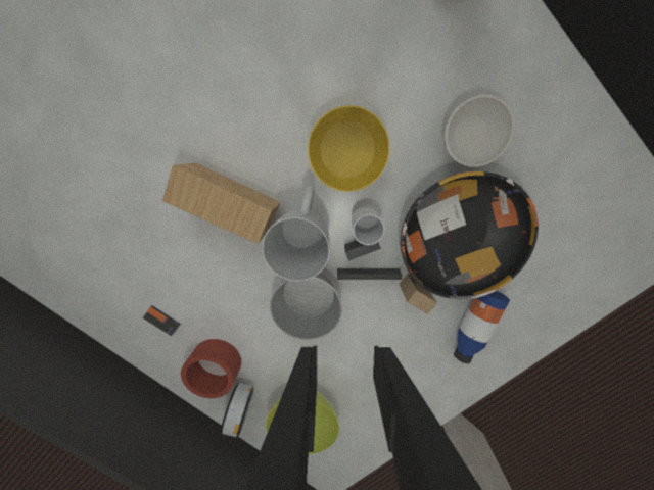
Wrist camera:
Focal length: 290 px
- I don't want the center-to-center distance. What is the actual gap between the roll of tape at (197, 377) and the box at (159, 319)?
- Roughly 48 mm
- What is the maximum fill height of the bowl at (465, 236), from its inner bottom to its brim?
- Roughly 45 mm
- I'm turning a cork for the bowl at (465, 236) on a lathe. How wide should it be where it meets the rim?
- Roughly 184 mm
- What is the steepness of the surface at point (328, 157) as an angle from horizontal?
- Roughly 1 deg
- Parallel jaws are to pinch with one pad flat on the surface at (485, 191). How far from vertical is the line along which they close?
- Roughly 32 deg
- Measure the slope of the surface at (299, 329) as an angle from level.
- Roughly 77 deg
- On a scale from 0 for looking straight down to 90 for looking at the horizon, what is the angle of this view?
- Roughly 19 deg
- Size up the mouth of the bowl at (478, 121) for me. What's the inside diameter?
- Roughly 84 mm
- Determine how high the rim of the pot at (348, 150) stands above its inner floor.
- Roughly 45 mm
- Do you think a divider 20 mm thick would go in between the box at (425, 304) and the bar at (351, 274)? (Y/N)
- N
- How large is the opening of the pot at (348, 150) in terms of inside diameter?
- Roughly 106 mm
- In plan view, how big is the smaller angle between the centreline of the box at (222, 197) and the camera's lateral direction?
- Roughly 25 deg
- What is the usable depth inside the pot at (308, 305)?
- Roughly 47 mm
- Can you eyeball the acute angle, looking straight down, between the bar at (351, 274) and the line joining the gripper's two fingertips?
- Roughly 1 deg
